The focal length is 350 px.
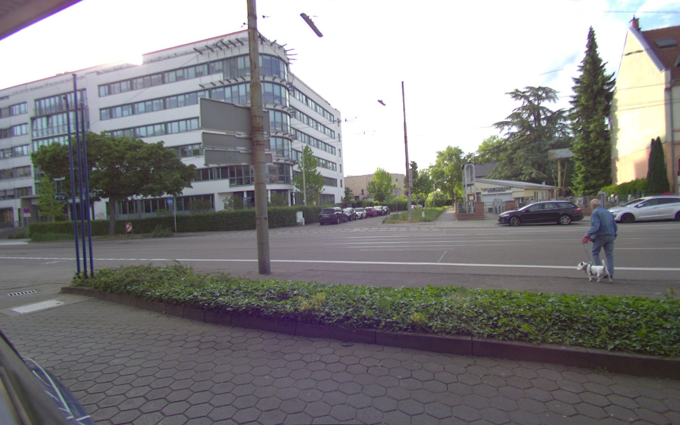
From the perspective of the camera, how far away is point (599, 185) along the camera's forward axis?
38184mm

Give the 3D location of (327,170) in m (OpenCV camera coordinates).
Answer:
(-1.36, -7.28, 65.34)

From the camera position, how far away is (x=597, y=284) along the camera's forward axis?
660 cm

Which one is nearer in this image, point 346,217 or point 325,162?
point 346,217

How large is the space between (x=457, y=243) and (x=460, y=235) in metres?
3.66

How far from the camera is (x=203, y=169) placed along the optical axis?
4305 centimetres

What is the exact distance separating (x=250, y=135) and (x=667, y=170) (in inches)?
1248

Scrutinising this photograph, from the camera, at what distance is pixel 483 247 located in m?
13.0

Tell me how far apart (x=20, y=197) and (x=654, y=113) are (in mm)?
73010

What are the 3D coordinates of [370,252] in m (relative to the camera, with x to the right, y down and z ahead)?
(1.35, 1.49, 13.18)

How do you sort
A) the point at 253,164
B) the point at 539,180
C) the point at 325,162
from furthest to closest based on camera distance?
the point at 539,180 > the point at 325,162 > the point at 253,164

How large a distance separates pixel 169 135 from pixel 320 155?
83.5ft

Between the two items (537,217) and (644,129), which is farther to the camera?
(644,129)

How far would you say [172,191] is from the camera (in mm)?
30203

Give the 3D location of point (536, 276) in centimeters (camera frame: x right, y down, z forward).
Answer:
(466, 145, 814)

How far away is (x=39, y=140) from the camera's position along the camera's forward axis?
51.3 metres

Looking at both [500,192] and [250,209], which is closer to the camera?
[250,209]

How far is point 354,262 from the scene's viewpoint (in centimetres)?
1120

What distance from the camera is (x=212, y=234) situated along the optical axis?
31.5 meters

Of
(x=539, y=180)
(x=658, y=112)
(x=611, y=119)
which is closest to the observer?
(x=658, y=112)

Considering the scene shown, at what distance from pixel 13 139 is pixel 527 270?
71.0 meters

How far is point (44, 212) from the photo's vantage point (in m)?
42.4

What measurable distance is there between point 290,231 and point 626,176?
32559 mm
